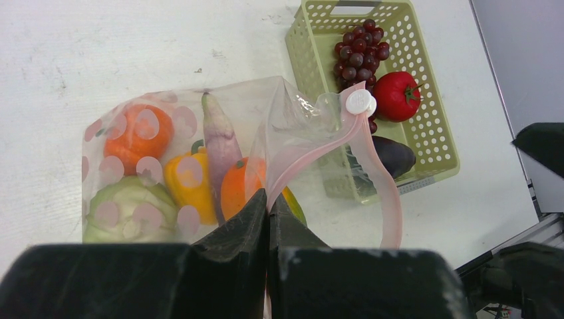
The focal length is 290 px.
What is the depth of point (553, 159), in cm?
15.5
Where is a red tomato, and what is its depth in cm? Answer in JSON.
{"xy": [397, 94], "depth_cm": 44.3}
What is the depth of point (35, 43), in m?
0.333
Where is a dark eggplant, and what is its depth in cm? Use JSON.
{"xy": [392, 155], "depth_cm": 41.6}
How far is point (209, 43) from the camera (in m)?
0.413
